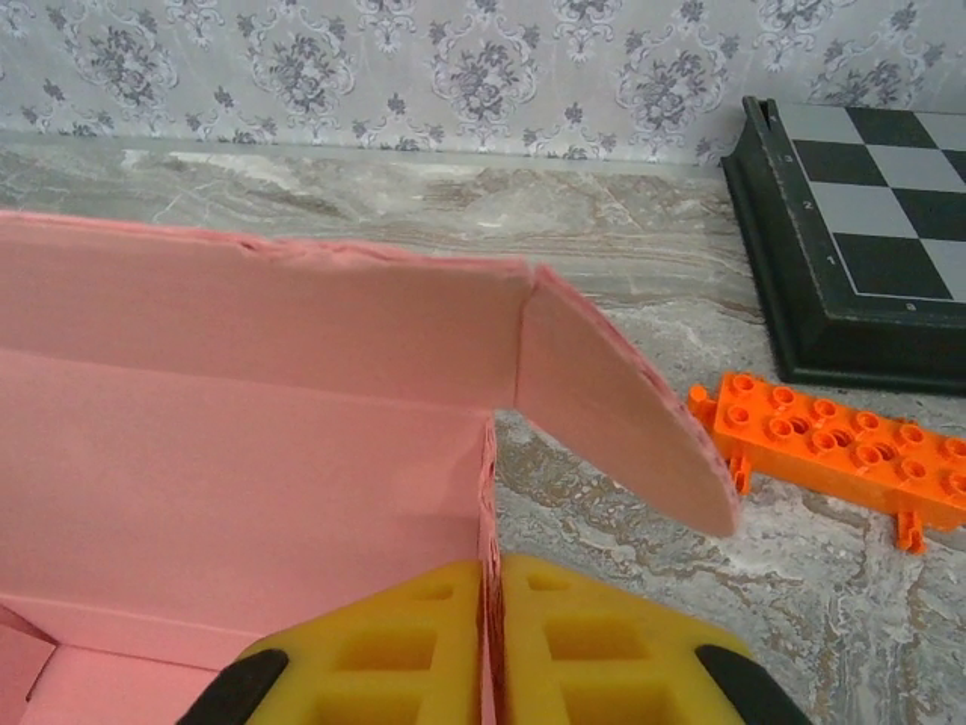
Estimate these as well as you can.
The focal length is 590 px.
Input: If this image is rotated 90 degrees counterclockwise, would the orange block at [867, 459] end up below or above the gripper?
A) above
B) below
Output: A
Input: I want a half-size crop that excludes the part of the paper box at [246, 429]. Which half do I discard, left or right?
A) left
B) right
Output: A
